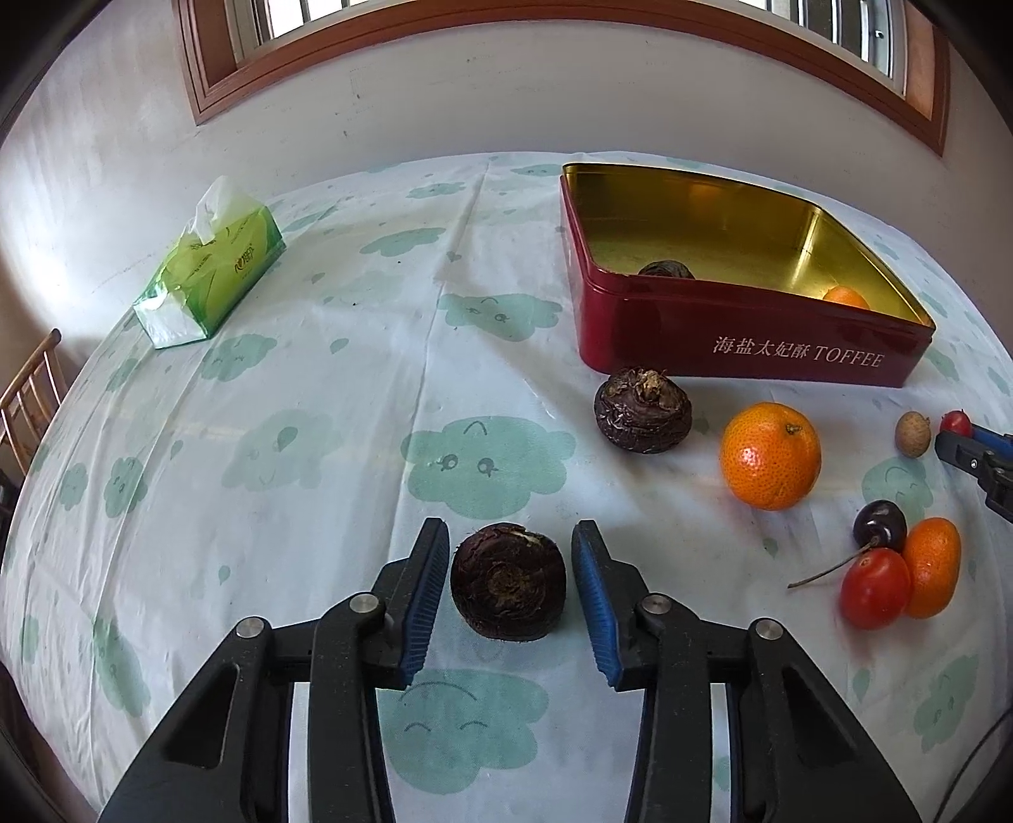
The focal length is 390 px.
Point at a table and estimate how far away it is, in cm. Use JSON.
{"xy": [254, 444], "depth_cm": 16.6}
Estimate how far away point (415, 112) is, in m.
0.464
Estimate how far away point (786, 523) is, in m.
0.122
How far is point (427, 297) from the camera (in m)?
0.217
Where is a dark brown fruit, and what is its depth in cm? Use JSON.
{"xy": [507, 589], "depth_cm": 10.0}
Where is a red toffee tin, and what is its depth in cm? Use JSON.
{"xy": [729, 342], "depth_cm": 15.2}
